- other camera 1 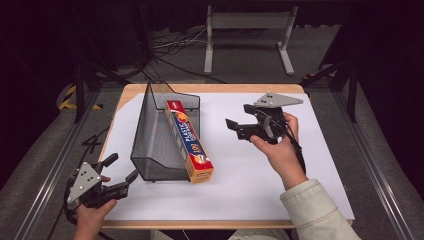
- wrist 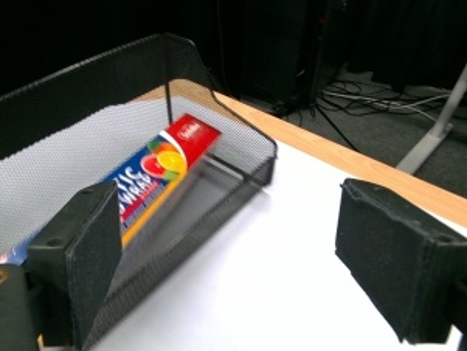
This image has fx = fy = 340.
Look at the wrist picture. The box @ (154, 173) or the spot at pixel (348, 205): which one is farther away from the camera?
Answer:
The box @ (154, 173).
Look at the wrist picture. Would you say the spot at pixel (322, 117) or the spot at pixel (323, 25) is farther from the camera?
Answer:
The spot at pixel (322, 117).
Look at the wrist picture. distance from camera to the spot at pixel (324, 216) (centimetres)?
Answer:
40.5cm.
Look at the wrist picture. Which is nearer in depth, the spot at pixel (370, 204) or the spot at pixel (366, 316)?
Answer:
The spot at pixel (370, 204).
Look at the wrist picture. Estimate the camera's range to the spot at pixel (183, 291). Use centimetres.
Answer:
32.3cm.
